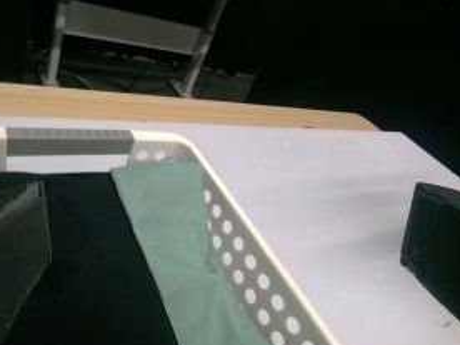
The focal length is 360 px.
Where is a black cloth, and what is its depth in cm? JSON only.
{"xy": [80, 279], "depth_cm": 17.1}
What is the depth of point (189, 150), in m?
0.270
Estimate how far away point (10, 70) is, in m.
1.406
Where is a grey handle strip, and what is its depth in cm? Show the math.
Location: (69, 140)
Endpoints: (9, 142), (130, 142)
Size in the image = 130 − 9 = 121 px
True size ≈ 7.6 cm
Distance = focal length × true size ÷ size in the image = 360 × 7.6 ÷ 121 = 22.6 cm
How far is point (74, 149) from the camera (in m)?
0.234
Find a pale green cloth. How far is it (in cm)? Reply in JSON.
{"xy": [174, 235], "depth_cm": 21.0}
